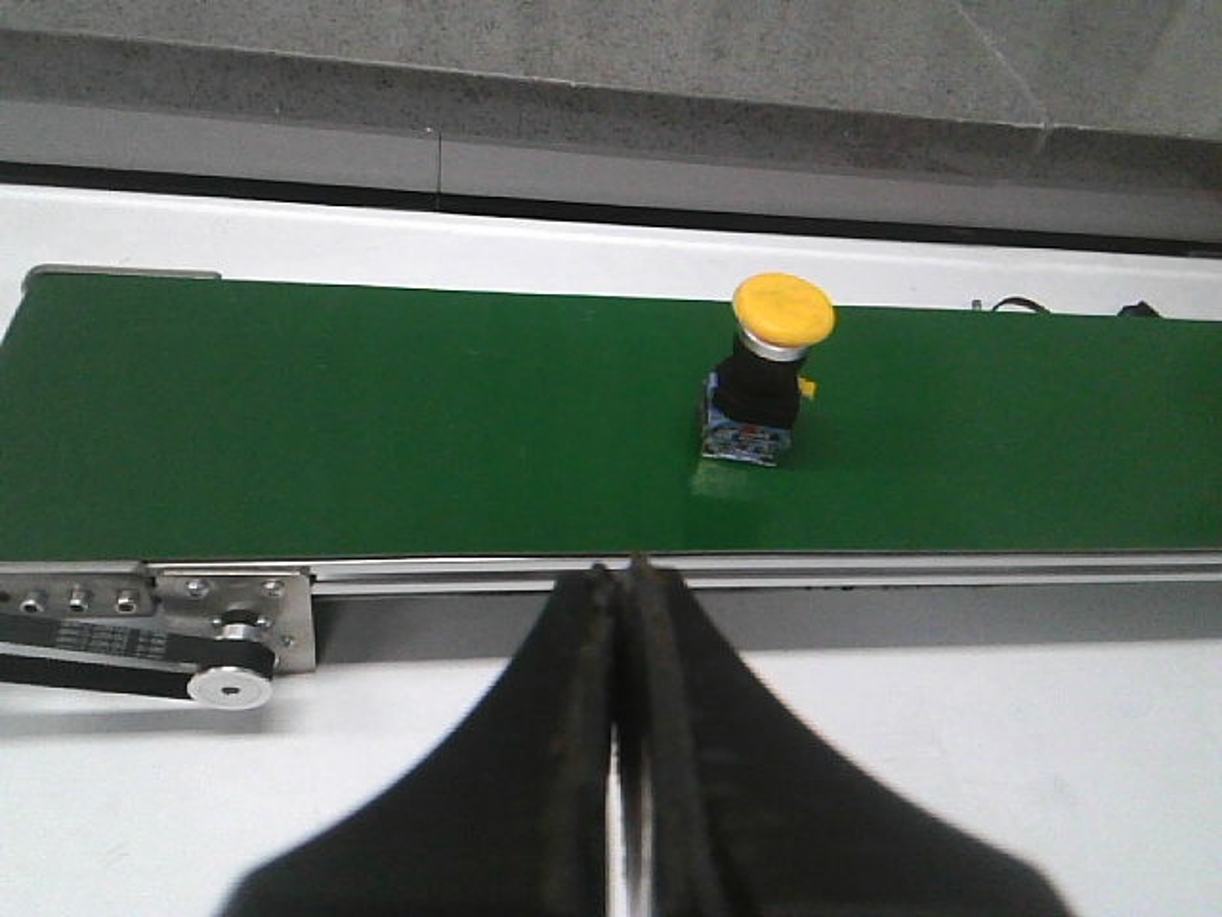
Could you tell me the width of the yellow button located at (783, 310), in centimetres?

Approximately 3.6 cm

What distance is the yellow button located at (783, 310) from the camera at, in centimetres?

Approximately 34.1 cm

